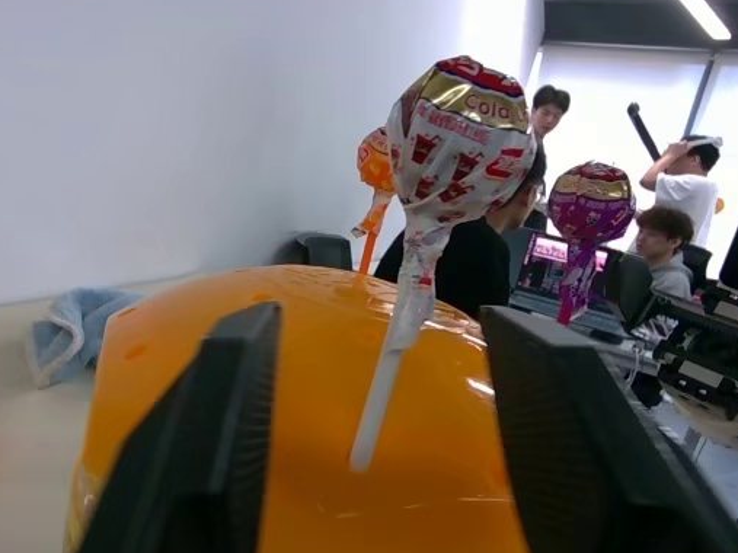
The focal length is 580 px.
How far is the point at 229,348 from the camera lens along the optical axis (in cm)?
7.6

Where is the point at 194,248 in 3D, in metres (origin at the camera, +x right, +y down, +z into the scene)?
(-0.284, -0.046, 0.917)

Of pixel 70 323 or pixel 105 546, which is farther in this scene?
pixel 70 323

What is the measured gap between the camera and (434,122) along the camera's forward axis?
0.122 meters

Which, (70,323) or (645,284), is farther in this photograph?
(70,323)

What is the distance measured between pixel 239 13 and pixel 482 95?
0.859m

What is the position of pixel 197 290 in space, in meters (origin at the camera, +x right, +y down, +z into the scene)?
(-0.061, 0.005, 0.202)

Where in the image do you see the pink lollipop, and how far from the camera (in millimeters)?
(456, 124), 121 millimeters

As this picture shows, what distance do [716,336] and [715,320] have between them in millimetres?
13

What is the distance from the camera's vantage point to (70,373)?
499 millimetres

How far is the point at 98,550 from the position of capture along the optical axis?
59 mm

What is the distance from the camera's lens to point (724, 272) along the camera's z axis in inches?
11.70

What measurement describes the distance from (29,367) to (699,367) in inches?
19.62

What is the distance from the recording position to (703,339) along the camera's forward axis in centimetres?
30.3

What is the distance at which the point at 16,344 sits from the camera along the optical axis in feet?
1.721

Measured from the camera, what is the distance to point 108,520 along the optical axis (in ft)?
0.206

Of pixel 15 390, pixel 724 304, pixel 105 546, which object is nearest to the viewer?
pixel 105 546
